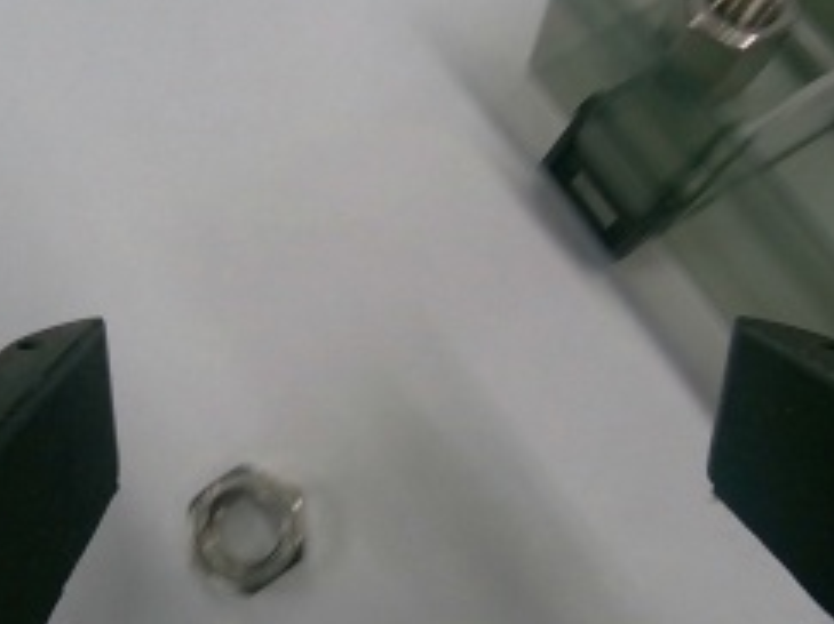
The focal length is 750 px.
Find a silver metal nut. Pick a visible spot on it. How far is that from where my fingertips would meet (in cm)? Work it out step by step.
Where the fingertips would meet: at (401, 368), depth ~ 11.2 cm
Silver metal nut: at (248, 533), depth ~ 14.5 cm
Forward = object depth - fingertip depth = 14.5 - 11.2 = 3.3 cm
Right of the fingertips ~ -2.7 cm
Down from the fingertips ~ 3.4 cm
Total distance = sqrt(forward**2 + right**2 + down**2) = sqrt(3.3**2 + (-2.7)**2 + 3.4**2) = 5.5 cm
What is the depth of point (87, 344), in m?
0.090
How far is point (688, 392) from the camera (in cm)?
15.1
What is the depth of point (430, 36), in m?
0.176
